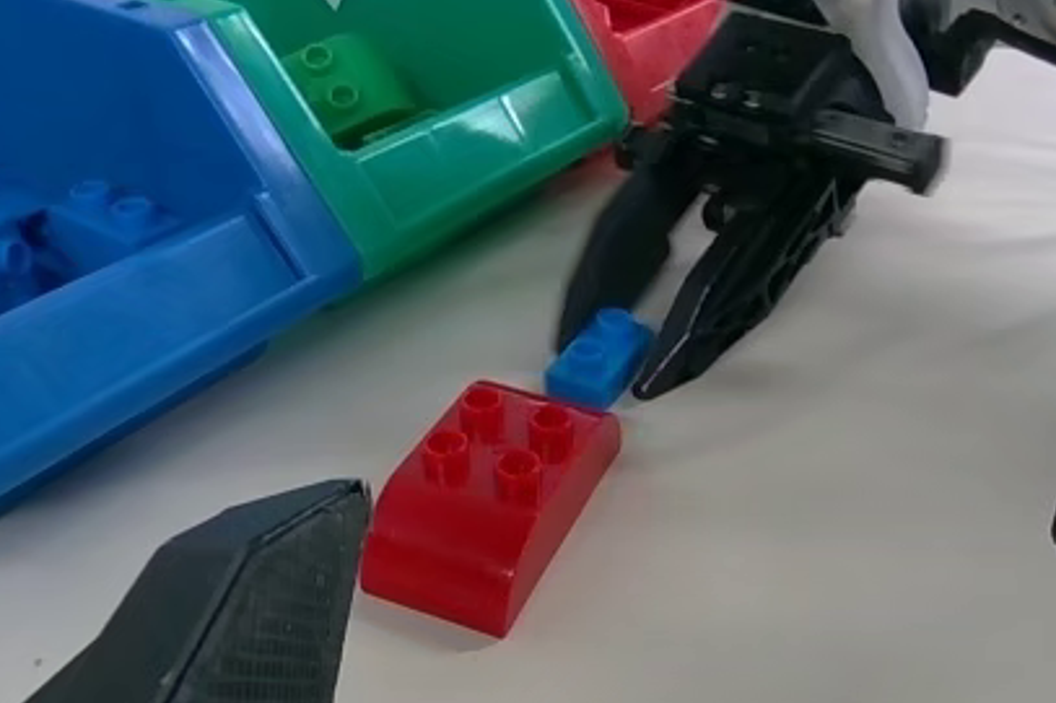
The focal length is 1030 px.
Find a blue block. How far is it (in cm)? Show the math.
Pixel: (600, 361)
Edge pixels: (577, 340), (626, 387)
Size in the image = √((626 − 577)² + (387 − 340)²) = 68 px
Physical size ≈ 1.7 cm
Depth = focal length × physical size ÷ size in the image = 1030 × 1.7 ÷ 68 = 25.8 cm
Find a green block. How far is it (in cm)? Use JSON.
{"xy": [530, 89], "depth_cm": 29.9}
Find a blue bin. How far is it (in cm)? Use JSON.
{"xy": [68, 221], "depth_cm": 24.7}
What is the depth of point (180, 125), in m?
0.240
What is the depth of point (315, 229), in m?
0.236
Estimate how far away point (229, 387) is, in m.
0.253
